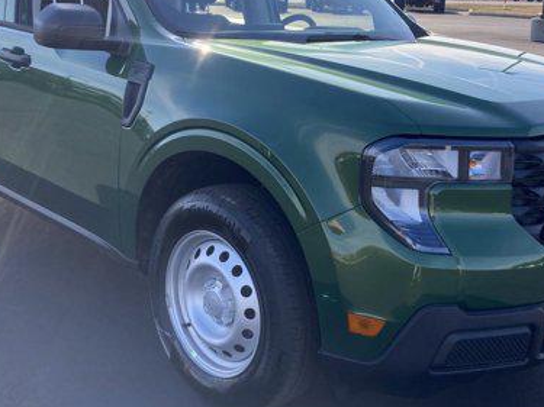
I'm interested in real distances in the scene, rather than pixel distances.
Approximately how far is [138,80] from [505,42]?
19.3 m

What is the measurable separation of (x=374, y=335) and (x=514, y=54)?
71.3 inches

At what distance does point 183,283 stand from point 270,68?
0.96 metres

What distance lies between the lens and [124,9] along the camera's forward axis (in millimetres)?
3397

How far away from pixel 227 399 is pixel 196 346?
29 centimetres

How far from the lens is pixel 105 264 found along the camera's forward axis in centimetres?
463

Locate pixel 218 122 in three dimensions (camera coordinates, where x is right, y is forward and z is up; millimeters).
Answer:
(-193, 2863, 293)

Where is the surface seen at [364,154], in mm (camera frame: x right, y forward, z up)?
(287, 2467, 153)

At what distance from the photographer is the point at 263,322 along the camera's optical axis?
2.80 m

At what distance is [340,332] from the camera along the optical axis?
2.60 metres

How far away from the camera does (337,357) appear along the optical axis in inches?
104

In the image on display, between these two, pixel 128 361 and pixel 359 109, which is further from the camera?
pixel 128 361

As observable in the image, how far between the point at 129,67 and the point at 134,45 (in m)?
0.10

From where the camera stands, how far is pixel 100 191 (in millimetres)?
3479

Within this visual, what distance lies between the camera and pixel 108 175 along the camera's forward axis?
340 cm

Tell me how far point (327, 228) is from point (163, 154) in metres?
0.84

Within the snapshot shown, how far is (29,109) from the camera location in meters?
3.81

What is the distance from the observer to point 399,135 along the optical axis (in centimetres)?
246

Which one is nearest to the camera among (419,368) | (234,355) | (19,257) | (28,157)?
(419,368)

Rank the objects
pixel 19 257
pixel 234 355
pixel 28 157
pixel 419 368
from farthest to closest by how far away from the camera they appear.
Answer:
1. pixel 19 257
2. pixel 28 157
3. pixel 234 355
4. pixel 419 368

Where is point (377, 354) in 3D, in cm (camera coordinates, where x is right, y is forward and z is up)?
(33, 253, -48)

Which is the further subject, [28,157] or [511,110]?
[28,157]

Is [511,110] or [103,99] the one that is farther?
[103,99]
